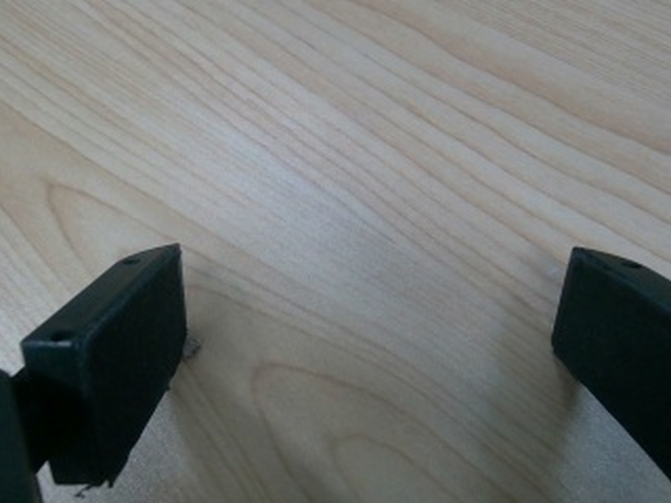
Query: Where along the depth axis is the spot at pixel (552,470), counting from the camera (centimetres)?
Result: 8.9 cm
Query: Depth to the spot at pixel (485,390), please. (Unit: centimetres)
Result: 9.6 cm
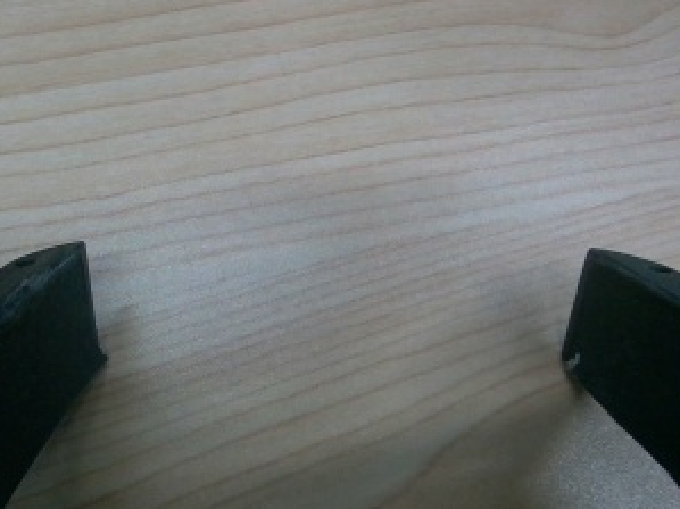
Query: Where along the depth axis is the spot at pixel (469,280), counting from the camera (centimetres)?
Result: 11.0 cm
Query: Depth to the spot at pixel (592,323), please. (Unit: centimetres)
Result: 8.7 cm
